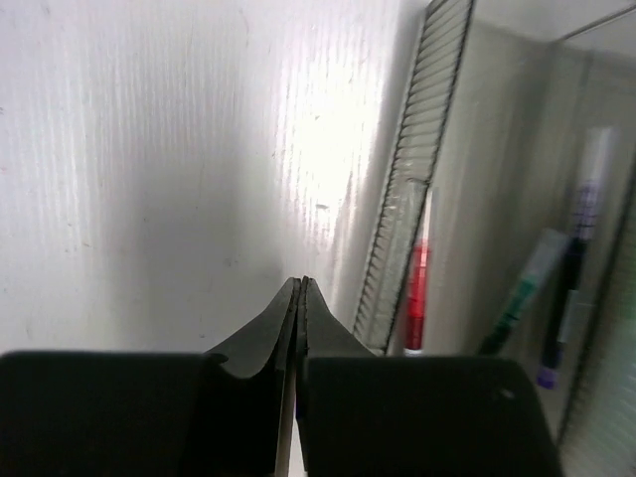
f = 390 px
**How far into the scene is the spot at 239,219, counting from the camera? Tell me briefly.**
The spot at 239,219 sits about 7.7 inches away.

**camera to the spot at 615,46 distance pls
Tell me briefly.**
I'd say 7.9 inches.

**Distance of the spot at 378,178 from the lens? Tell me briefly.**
7.9 inches, roughly.

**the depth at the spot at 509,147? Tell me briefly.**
Somewhere near 8.1 inches.

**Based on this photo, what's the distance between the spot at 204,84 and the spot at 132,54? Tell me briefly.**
Close to 1.3 inches.

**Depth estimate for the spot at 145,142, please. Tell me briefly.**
I'd say 7.2 inches.

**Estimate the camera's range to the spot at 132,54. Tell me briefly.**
Approximately 6.9 inches.

